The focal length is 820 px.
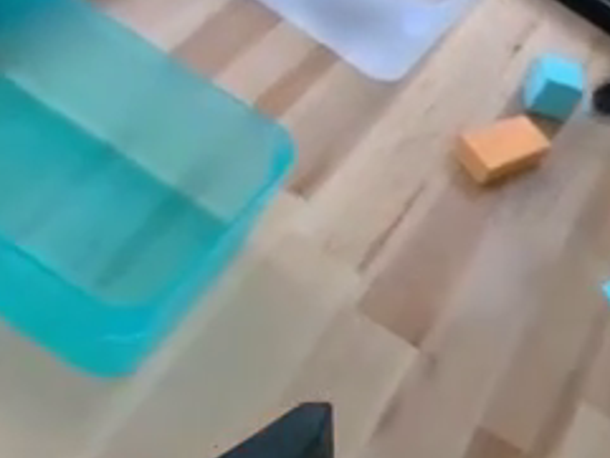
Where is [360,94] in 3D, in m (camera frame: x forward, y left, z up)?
(0.509, -0.036, 0.081)

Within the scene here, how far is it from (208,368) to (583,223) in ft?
0.845

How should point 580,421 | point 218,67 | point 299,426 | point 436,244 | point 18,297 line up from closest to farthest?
point 299,426 < point 18,297 < point 580,421 < point 436,244 < point 218,67

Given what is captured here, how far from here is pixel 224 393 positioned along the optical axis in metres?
0.362

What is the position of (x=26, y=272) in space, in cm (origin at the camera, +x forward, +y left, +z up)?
(30.9, 9.8, -1.6)

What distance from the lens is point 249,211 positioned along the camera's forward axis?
35.0 cm

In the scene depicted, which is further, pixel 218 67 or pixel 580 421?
pixel 218 67

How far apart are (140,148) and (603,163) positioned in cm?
30.1

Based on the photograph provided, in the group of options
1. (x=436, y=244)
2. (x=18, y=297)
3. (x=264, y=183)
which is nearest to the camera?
(x=18, y=297)

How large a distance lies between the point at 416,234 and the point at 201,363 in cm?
14.6

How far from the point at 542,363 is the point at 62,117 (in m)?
0.274

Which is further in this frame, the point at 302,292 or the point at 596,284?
the point at 596,284

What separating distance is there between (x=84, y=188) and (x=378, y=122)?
17.8cm

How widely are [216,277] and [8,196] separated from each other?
0.322 ft

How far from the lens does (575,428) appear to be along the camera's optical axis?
397 mm

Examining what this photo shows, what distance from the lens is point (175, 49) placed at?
483 millimetres

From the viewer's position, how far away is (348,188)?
1.500 feet

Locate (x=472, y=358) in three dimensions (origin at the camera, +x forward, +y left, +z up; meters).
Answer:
(0.408, -0.085, -0.066)

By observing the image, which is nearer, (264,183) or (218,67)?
(264,183)

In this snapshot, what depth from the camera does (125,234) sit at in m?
0.397

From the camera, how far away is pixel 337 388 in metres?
0.378

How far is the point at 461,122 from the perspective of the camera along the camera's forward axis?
0.521 metres

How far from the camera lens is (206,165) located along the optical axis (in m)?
0.418
